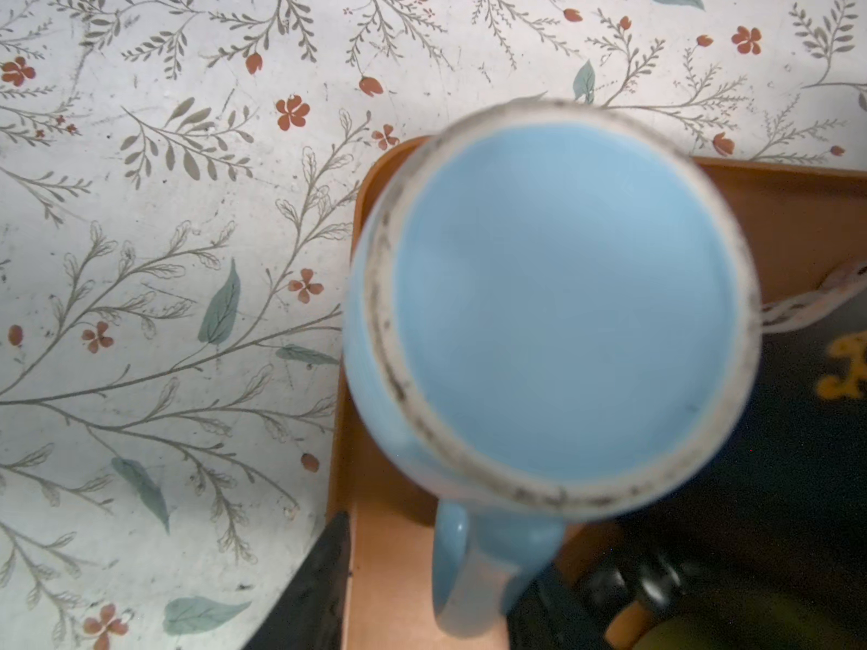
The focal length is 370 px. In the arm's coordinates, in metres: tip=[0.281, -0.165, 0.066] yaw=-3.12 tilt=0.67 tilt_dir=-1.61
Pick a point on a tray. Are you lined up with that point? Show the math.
Tray: at (817, 218)
Where the gripper would land if it went straight down: (414, 490)
Gap right in the picture: about 0.189 m
Gap up in the picture: about 0.111 m
Picture right, in the arm's axes = (cos(yaw), sin(yaw)) = (cos(-3.12), sin(-3.12)) = (-1.000, -0.022)
Picture up, in the arm's axes = (-sin(yaw), cos(yaw)) = (0.022, -1.000)
Move = gap right * picture right + gap up * picture up = 0.189 * (-1.000, -0.022) + 0.111 * (0.022, -1.000) = (-0.187, -0.115) m
Goal = tip + move = (0.281, -0.165) + (-0.187, -0.115) = (0.094, -0.280) m
Length of the move = sqrt((-0.187)^2 + (-0.115)^2) = 0.220 m
Lined up (within 0.02 m)? 0.220 >= 0.02, so no
